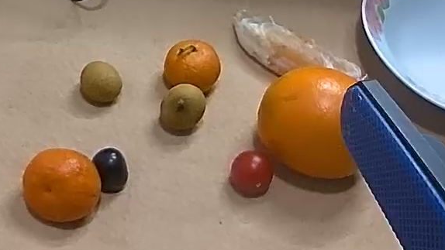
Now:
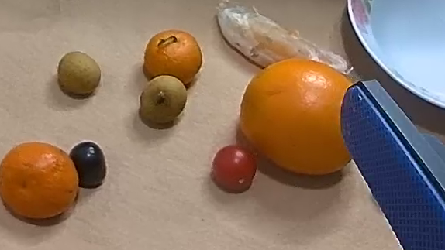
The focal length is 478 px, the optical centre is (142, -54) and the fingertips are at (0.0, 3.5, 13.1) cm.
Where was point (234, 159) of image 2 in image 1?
[251, 164]
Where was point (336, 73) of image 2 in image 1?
[350, 79]
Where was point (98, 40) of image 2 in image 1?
[118, 49]
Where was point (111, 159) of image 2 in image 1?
[131, 164]
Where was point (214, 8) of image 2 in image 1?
[232, 18]
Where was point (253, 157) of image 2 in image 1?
[270, 162]
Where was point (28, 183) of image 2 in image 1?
[52, 187]
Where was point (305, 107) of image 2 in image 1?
[319, 112]
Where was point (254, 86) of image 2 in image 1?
[271, 93]
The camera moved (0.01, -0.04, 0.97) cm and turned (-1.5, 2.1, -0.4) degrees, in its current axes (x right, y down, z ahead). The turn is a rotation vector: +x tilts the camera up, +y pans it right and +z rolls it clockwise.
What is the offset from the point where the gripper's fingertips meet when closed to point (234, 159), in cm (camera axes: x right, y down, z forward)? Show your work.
Match in image 1: (251, 164)
Lens distortion: too large to triangulate
Estimated depth ≈ 23.3 cm
Right of the camera ≈ 4.9 cm
Down from the camera ≈ 11.4 cm
Offset = (right, down, depth) − fingertips = (4.9, 11.4, 23.3) − (0.0, 3.5, 13.1) = (4.9, 7.9, 10.2) cm
Would closing now pinch that exact spot? no
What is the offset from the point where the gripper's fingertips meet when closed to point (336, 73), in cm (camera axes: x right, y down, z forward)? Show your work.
Match in image 1: (350, 79)
Lens distortion: too large to triangulate
Estimated depth ≈ 24.7 cm
Right of the camera ≈ 10.9 cm
Down from the camera ≈ 7.2 cm
Offset = (right, down, depth) − fingertips = (10.9, 7.2, 24.7) − (0.0, 3.5, 13.1) = (10.9, 3.7, 11.6) cm
Would closing now pinch that exact spot? no
